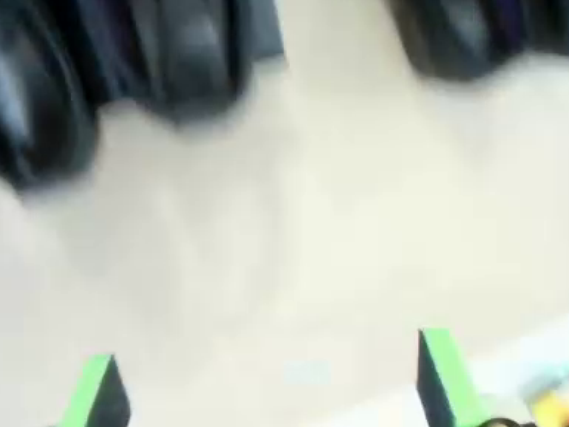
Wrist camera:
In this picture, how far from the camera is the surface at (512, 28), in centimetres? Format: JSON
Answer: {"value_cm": 33.7}
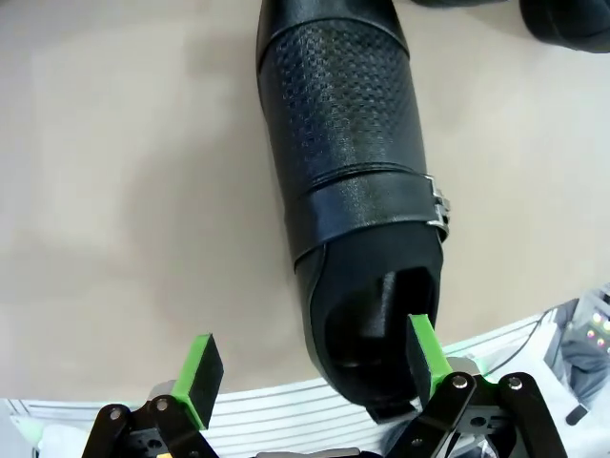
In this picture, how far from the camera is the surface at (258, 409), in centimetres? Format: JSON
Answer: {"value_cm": 47.9}
